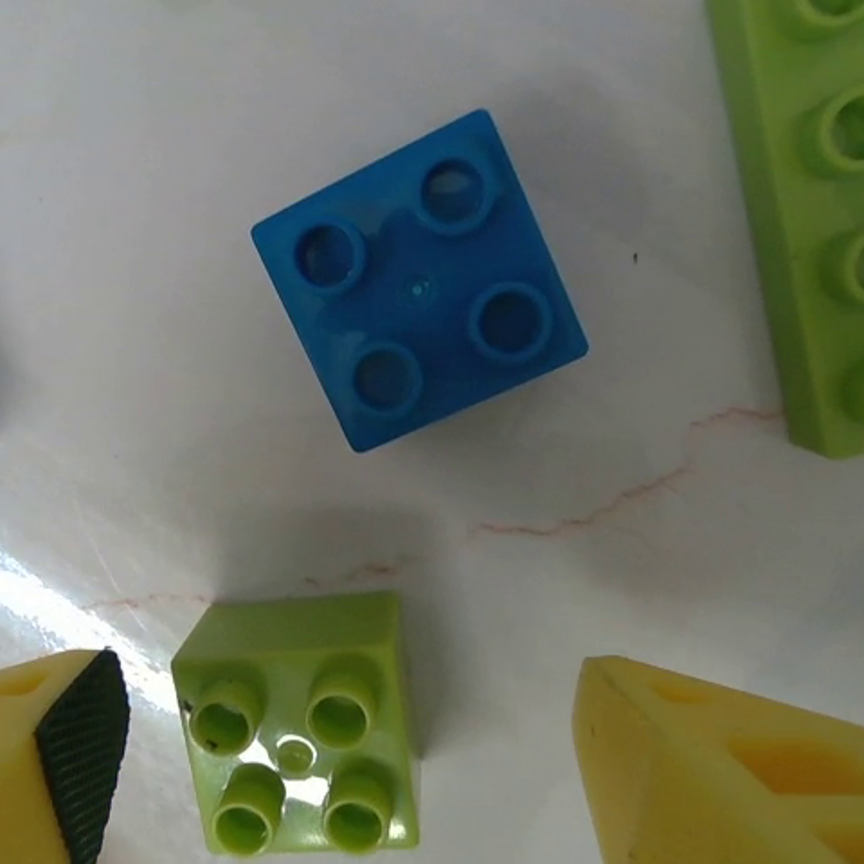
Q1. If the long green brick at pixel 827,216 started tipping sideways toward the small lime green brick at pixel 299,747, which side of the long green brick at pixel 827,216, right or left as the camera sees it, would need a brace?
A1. Left

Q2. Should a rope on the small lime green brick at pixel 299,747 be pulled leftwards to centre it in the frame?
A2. No

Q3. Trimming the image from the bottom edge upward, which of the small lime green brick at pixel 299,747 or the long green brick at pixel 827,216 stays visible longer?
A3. The long green brick

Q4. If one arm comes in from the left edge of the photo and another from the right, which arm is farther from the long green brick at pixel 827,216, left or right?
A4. Left

